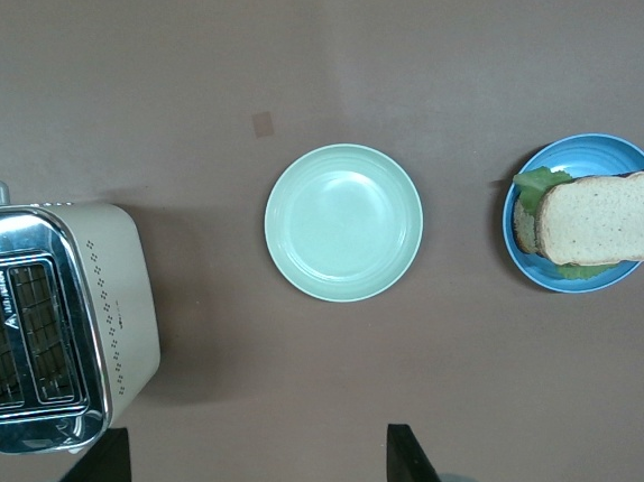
- From which side of the photo should a sideways-moving cover start so that the toaster at 39,286 stays visible longer than the sandwich at 582,222, left or right?
= right
- Tallying items from right to left across the image, does the toaster at 39,286 get tallied before the sandwich at 582,222?
= no
